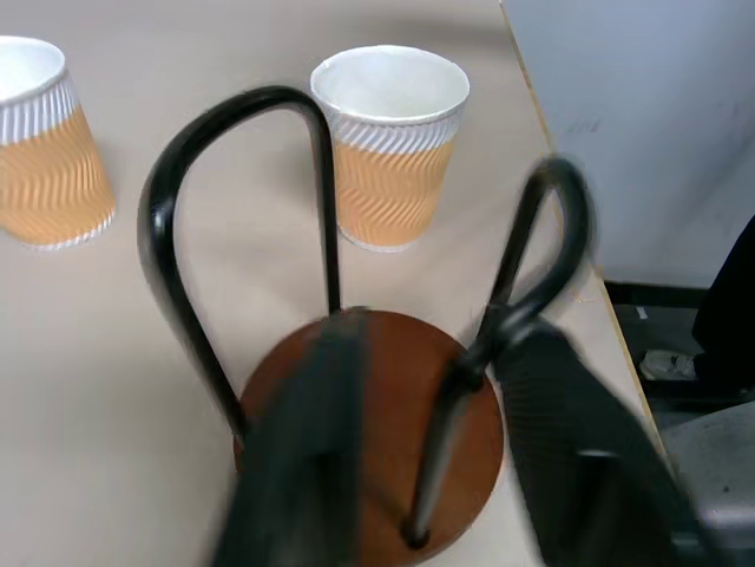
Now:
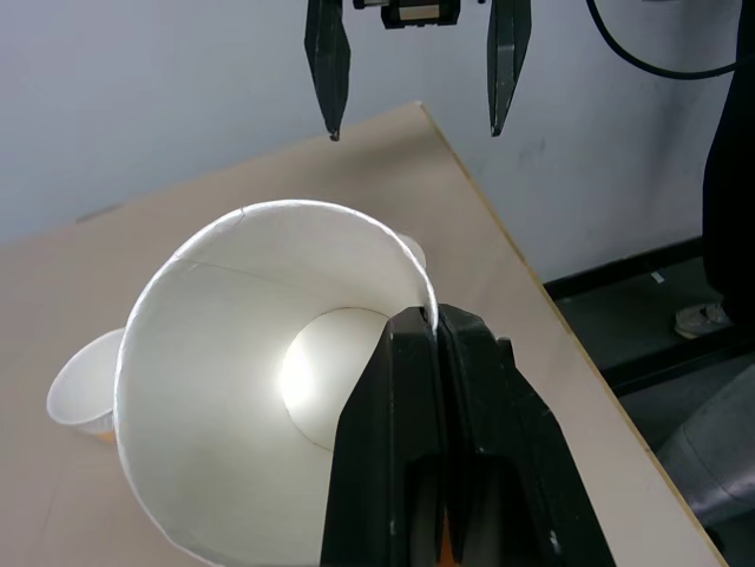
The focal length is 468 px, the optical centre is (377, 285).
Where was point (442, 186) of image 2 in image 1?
[498, 82]
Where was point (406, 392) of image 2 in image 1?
on the gripper
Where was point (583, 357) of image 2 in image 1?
[602, 306]
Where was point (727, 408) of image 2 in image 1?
[699, 441]
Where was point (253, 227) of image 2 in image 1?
moved
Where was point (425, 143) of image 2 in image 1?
[493, 38]
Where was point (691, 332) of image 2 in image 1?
[653, 374]
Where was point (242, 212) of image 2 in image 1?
moved
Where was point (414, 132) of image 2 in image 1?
[485, 24]
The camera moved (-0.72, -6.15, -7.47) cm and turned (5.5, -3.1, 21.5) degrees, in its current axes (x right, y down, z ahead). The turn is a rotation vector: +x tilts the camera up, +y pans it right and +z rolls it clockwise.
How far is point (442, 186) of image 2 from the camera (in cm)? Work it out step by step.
Same point in image 1: (498, 82)
Lens distortion: small
Corrected for the turn = (498, 82) rotated by (-5.5, 3.1, -21.5) degrees = (447, 97)
Parallax in y = 97 - 186 = -89 px
Pixels from centre = 97 - 285 = -188 px
Depth = (focal length * move down - pixels from centre * move ahead) / parallax = (468 * (-6.15) - (-188) * (-7.47)) / (-89) = (-2878.2 - 1404.36) / (-89) = -4282.56 / (-89) = 48.1 cm
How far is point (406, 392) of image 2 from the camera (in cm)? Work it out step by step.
Same point in image 1: it moves with the camera, so can't triangulate
Depth by eye ~ 6.6 cm
